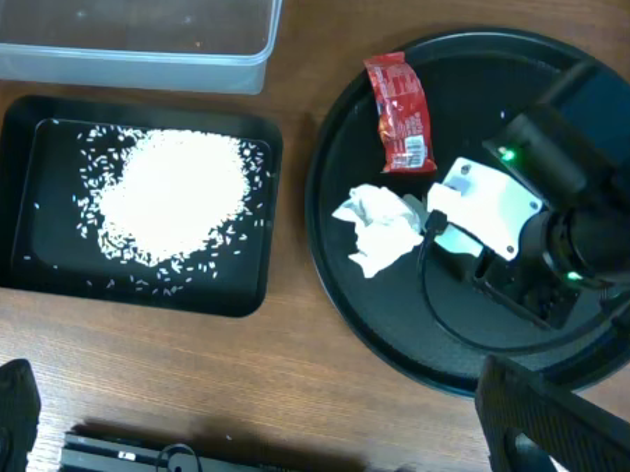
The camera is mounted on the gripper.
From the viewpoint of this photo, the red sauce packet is 17.0 inches away.
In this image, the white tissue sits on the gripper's right.
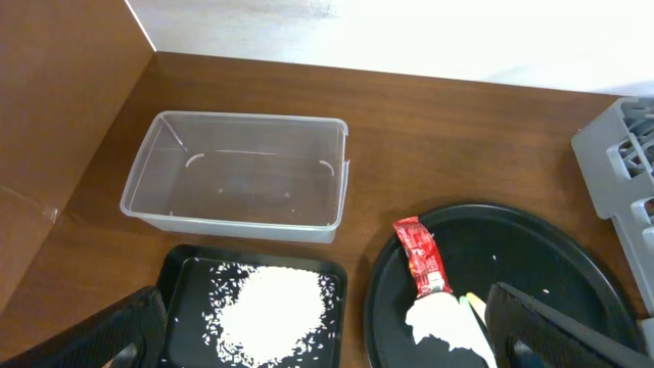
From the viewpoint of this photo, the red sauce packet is 18.9 inches away.
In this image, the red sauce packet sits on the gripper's right.
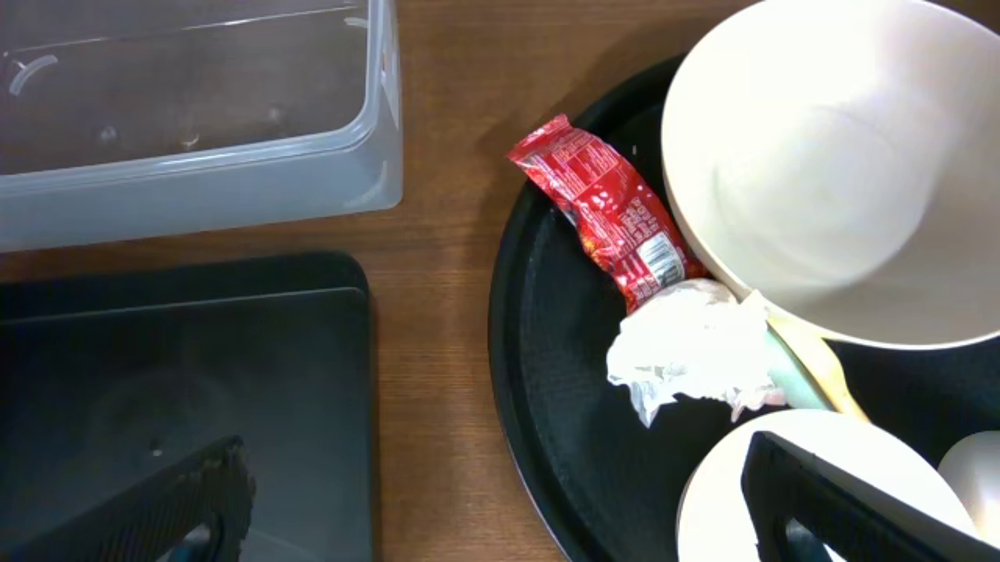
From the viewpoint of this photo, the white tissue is 9.7 inches away.
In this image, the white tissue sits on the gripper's right.
